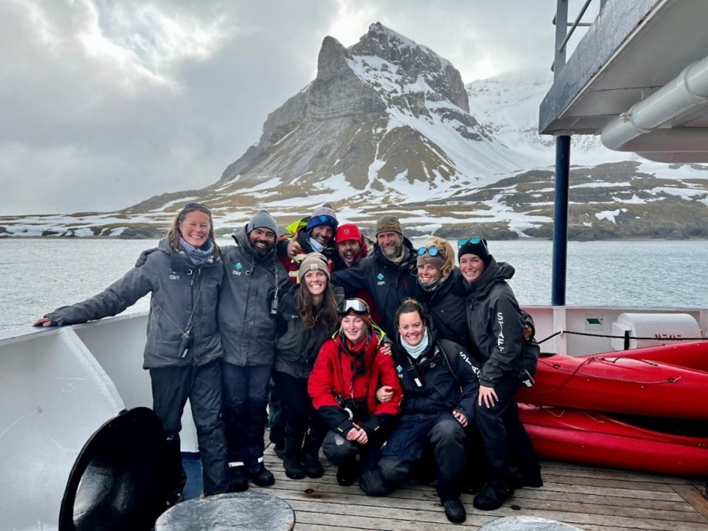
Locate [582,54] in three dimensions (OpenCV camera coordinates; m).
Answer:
(1.34, -1.23, 3.01)

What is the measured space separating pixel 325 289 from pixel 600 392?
1.61 metres

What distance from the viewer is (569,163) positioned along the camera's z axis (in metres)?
4.81

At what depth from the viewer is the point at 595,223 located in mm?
56906

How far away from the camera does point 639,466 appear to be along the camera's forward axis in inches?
105

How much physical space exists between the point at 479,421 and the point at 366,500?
66cm

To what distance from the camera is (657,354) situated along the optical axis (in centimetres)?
333

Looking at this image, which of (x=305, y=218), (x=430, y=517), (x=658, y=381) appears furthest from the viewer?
(x=305, y=218)

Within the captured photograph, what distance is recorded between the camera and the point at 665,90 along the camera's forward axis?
2.71 metres

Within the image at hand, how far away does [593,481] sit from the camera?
2.65 m

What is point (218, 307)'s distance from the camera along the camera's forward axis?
2.62m

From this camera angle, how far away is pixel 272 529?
1.44 meters

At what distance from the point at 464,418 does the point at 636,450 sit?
0.99 meters

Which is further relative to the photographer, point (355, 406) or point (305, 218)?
point (305, 218)

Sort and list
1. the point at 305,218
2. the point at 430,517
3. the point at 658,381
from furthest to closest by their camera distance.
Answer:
the point at 305,218 > the point at 658,381 > the point at 430,517

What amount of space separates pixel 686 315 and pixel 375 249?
8.80 feet

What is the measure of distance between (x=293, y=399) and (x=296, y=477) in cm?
40

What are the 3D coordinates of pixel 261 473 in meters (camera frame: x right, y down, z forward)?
(-0.47, 1.07, 2.65)

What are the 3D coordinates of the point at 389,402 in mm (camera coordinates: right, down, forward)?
(175, 683, 2570)

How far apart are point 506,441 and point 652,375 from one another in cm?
99

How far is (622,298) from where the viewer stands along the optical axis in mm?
18156

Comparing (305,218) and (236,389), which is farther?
(305,218)
